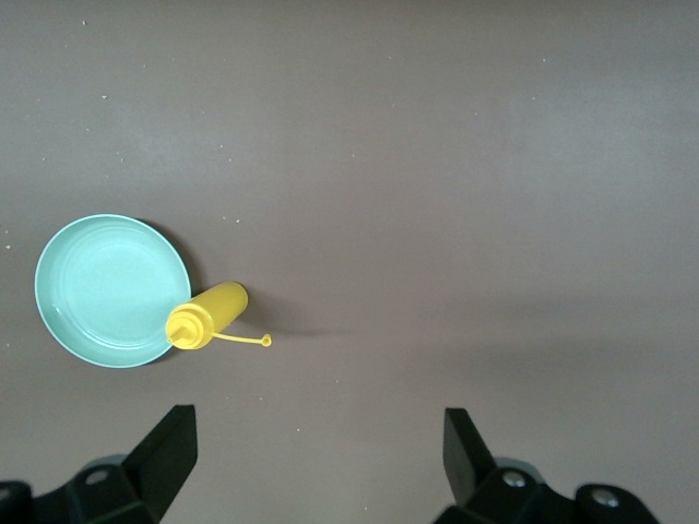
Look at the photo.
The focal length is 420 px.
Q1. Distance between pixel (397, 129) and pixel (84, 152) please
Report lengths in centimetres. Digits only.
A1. 39.5

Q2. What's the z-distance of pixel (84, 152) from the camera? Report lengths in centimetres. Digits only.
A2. 53.0

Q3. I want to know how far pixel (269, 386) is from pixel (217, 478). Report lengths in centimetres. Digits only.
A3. 15.7

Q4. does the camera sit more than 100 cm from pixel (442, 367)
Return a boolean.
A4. False

